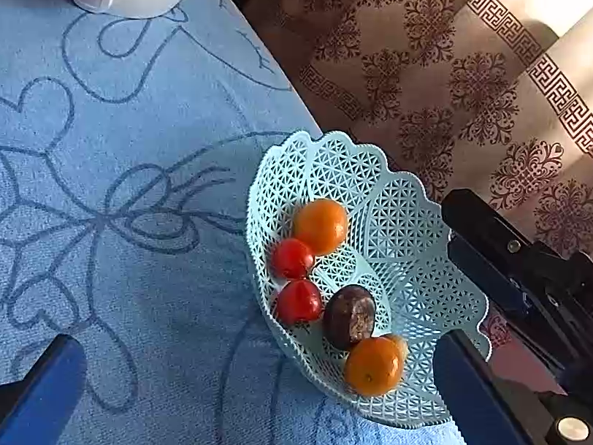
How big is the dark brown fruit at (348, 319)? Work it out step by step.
Real span ≈ 4.1 cm
Opposite edges: (345, 349), (353, 285)
Span in the image = √((353 − 345)² + (349 − 285)²) = 64 px
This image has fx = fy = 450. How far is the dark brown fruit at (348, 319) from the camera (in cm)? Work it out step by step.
Depth = focal length × real span ÷ span in the image = 450 × 4.1 ÷ 64 = 28.8 cm
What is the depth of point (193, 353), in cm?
23.2
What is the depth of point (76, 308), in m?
0.209
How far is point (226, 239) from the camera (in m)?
0.290
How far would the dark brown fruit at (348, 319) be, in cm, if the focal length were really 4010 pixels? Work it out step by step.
Depth = focal length × real span ÷ span in the image = 4010 × 4.1 ÷ 64 = 256.9 cm
